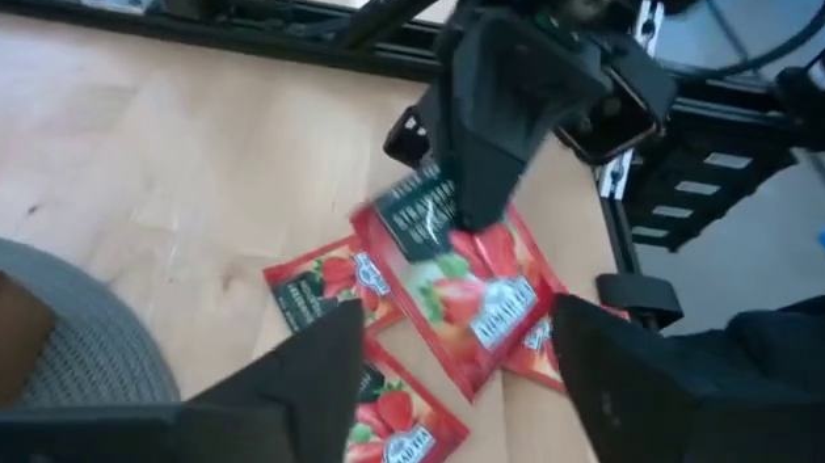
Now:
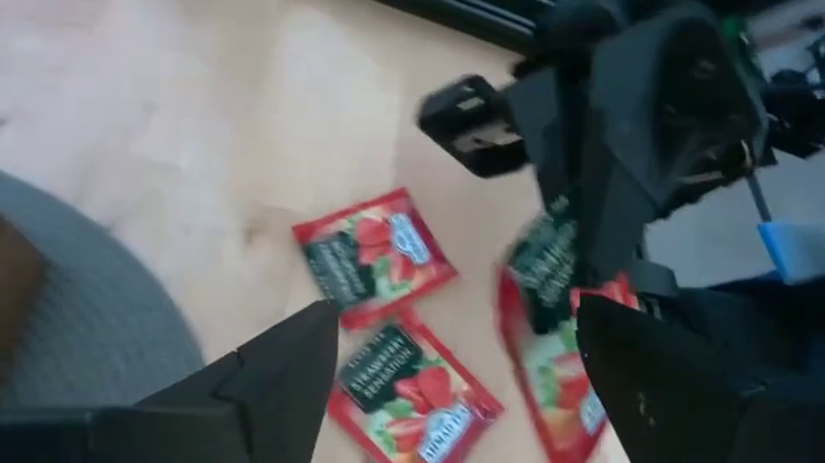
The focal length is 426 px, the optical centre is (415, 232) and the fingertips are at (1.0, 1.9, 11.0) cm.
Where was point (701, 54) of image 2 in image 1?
[515, 41]
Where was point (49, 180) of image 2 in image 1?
[66, 251]
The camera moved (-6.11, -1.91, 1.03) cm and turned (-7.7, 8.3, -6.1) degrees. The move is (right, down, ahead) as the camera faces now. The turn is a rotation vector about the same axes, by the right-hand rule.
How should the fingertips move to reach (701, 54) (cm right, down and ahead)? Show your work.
Match in image 1: (515, 41)
Lens distortion: small
Corrected for the turn = (515, 41) rotated by (7.7, -8.3, 6.1) degrees = (480, -17)
Shift in x = 480 - 701 = -221 px
Pixels from centre = 480 - 415 = 65 px
Depth = (focal length * move right - pixels from centre * move ahead) / shift = (426 * (-6.11) - 65 * 1.03) / (-221) = (-2602.86 - 66.95) / (-221) = -2669.81 / (-221) = 12.1 cm
Right of the camera = (x - centre x) * depth / focal length = (701 - 415) * 12.1 / 426 = 8.1 cm
Down from the camera = (y - centre y) * depth / focal length = (54 - 232) * 12.1 / 426 = -5.1 cm
Offset = (right, down, depth) - fingertips = (8.1, -5.1, 12.1) - (1.0, 1.9, 11.0) = (7.1, -7.0, 1.1) cm
Between the fingers? no
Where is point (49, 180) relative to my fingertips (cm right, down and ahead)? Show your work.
Match in image 1: (66, 251)
Lens distortion: small
Corrected for the turn = (66, 251) rotated by (7.7, -8.3, 6.1) degrees = (-53, 145)
Shift in x = -53 - 49 = -102 px
Pixels from centre = -53 - 415 = -468 px
Depth = (focal length * move right - pixels from centre * move ahead) / shift = (426 * (-6.11) - (-468) * 1.03) / (-102) = (-2602.86 - (-482.04)) / (-102) = -2120.82 / (-102) = 20.8 cm
Right of the camera: about -18.2 cm
Down from the camera: about -2.6 cm
Offset = (right, down, depth) - fingertips = (-18.2, -2.6, 20.8) - (1.0, 1.9, 11.0) = (-19.2, -4.5, 9.8) cm
Between the fingers? no
